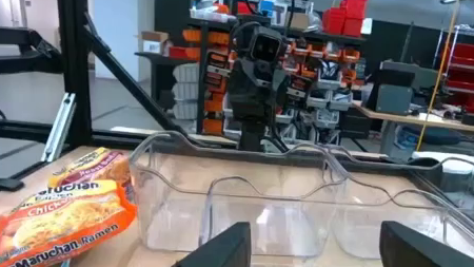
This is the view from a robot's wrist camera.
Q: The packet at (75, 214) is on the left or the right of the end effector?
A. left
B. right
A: A. left
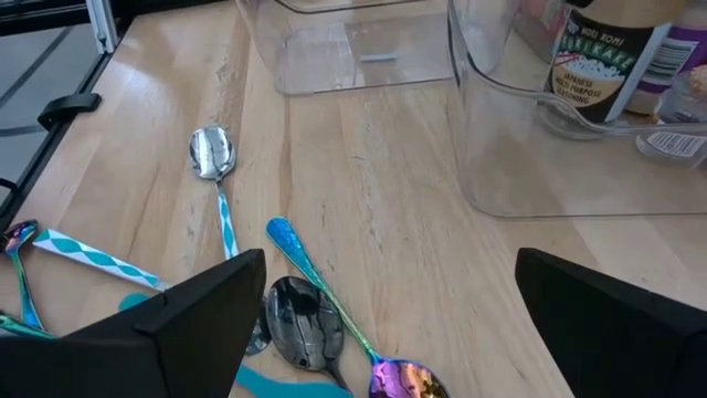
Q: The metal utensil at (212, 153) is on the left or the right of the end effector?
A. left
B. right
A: A. left
